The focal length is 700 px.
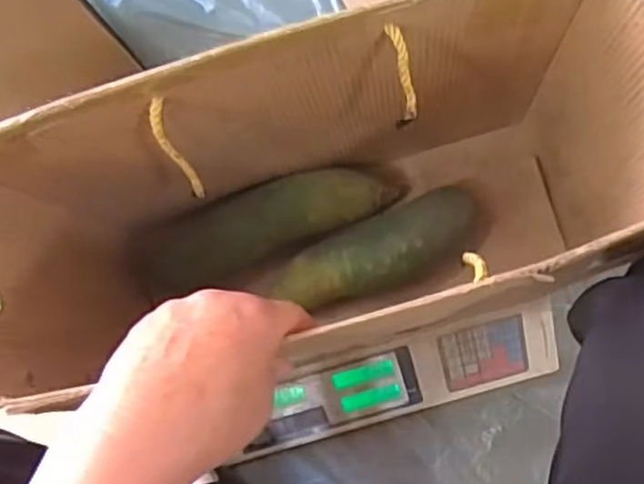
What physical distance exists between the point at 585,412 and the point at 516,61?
252mm

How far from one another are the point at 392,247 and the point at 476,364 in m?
0.17

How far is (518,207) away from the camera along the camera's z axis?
1.894ft

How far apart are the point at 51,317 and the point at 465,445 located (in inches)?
15.50

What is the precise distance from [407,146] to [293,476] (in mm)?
334

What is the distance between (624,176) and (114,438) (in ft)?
1.11

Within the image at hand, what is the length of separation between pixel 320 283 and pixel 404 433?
0.663 ft

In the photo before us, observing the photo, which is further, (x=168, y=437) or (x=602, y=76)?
(x=602, y=76)

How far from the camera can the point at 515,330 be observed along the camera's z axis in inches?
24.18

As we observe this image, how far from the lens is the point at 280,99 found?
0.45 meters

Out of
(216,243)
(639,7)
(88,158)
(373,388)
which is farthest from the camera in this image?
(373,388)

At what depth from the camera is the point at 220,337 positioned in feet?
0.99

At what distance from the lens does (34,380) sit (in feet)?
1.30

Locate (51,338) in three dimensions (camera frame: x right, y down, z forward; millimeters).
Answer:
(-167, 61, 448)

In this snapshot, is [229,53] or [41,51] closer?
[229,53]

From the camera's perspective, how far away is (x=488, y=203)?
0.59m

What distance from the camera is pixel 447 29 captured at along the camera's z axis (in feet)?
1.29

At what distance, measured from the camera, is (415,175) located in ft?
1.97

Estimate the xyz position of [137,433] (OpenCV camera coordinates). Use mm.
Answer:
(-68, 72, 265)

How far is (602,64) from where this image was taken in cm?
40.7

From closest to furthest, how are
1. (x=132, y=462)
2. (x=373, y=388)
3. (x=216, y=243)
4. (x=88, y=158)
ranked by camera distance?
(x=132, y=462), (x=88, y=158), (x=216, y=243), (x=373, y=388)

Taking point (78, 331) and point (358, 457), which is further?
point (358, 457)

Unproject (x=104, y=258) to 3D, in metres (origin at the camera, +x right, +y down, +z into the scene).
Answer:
(-0.161, 0.014, 0.537)
